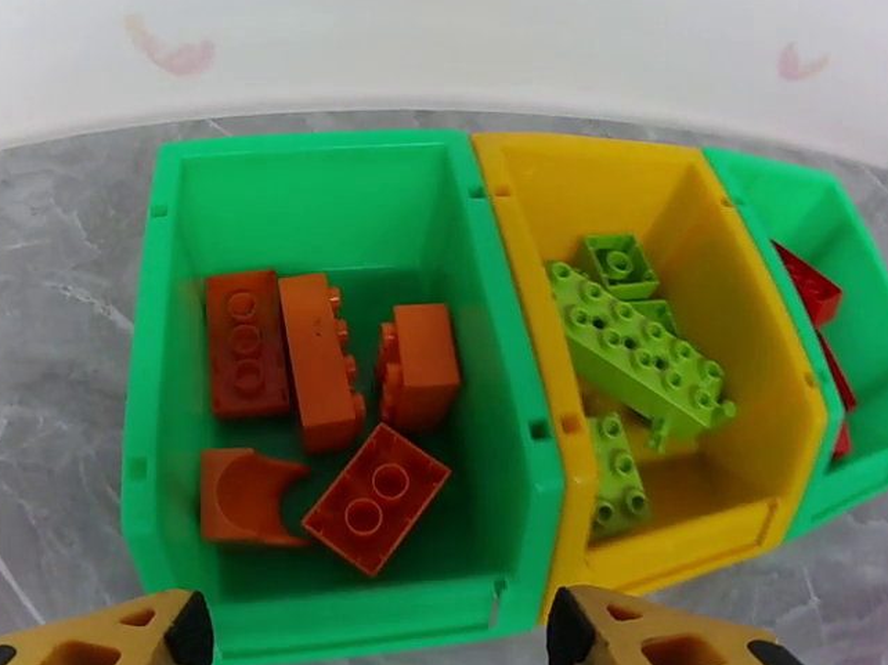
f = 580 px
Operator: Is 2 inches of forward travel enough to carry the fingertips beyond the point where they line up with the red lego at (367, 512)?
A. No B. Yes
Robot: A.
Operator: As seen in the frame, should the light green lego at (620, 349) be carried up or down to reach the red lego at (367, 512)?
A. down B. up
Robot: A.
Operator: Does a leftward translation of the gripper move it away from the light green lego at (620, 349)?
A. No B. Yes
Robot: B.
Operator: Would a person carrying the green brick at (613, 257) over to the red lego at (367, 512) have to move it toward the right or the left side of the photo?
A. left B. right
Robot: A.
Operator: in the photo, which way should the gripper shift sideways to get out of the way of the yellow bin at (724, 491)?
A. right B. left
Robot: B.
